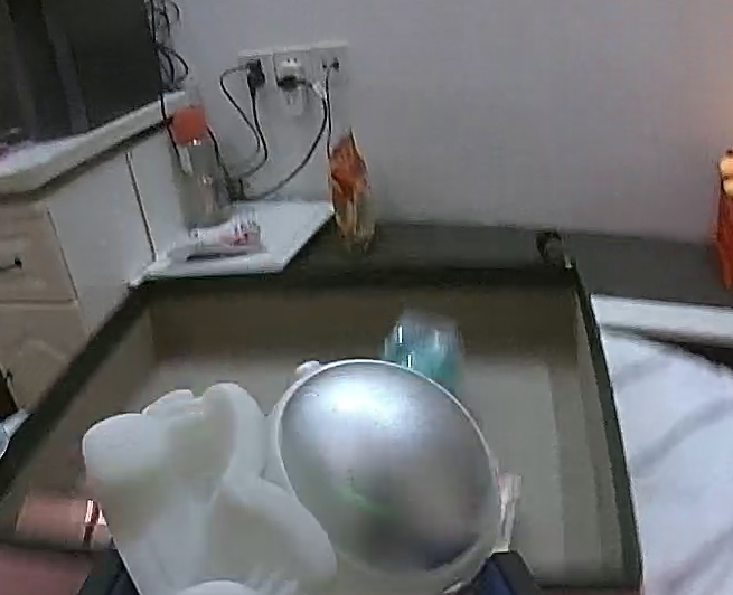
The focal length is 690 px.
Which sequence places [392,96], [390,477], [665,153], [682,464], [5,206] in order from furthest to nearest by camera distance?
[392,96] → [665,153] → [5,206] → [682,464] → [390,477]

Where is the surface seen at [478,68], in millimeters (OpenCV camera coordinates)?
(220, -446, 1279)

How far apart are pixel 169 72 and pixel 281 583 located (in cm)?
155.4

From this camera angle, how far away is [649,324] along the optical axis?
100.8 centimetres

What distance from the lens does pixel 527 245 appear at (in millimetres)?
1303

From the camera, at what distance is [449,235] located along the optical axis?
1.376 meters

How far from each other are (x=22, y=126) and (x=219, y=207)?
0.482 meters

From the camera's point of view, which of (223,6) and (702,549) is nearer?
(702,549)

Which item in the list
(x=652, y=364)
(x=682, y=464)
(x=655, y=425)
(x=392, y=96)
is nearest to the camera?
(x=682, y=464)

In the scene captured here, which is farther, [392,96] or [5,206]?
[392,96]

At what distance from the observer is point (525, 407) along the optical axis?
36.6 cm

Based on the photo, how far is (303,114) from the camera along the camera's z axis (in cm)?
142.5

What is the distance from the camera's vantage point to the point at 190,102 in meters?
1.456

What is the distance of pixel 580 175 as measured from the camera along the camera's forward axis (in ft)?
4.295

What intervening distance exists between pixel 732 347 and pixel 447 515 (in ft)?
3.421

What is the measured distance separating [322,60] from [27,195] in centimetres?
64.2

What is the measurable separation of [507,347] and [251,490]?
34.1 cm

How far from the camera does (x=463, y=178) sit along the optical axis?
1.392 metres

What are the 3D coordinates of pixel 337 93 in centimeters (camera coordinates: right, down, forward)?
(-5.4, -42.5, 139.2)

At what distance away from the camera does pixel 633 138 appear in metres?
1.240

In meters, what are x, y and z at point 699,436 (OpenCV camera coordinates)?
(0.175, 0.066, 0.324)

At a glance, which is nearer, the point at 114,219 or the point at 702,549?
the point at 702,549

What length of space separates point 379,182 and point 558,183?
1.224 feet
